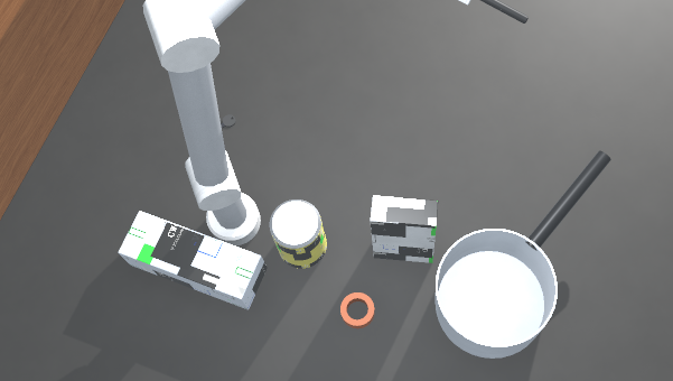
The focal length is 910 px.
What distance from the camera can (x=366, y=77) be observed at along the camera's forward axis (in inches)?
59.11

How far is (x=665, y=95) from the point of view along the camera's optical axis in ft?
4.766

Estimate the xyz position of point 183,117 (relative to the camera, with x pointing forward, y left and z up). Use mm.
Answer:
(1053, 175, 84)

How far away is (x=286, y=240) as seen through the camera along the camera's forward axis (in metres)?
1.293

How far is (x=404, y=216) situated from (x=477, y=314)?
0.221 m

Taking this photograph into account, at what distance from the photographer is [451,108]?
1471 mm

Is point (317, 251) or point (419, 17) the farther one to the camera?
point (419, 17)

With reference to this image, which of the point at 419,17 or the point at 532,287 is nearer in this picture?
the point at 532,287

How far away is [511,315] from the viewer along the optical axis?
1.339 m

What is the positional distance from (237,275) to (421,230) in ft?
0.919

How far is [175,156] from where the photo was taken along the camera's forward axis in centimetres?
147.4

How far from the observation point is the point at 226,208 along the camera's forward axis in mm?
1307

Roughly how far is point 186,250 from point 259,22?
43.5 cm

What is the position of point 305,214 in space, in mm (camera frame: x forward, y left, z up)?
(1305, 45, -34)

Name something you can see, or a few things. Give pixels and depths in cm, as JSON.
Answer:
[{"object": "can", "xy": [298, 233], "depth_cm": 129.6}, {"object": "box", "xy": [403, 229], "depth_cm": 124.4}]

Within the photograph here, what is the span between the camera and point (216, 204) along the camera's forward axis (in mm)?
1255

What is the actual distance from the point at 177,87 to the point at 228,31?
0.583 m
